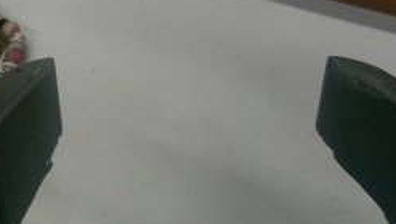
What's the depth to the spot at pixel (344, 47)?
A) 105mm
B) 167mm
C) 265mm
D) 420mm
B) 167mm

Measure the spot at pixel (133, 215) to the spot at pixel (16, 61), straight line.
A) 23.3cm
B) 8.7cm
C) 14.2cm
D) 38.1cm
B) 8.7cm

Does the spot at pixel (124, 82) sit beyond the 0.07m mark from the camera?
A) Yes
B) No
A) Yes

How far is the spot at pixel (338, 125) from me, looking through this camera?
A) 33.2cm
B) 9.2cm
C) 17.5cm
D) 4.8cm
B) 9.2cm

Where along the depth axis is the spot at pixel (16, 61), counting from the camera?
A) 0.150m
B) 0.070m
A) 0.150m

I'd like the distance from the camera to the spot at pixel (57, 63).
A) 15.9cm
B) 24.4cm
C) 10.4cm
A) 15.9cm

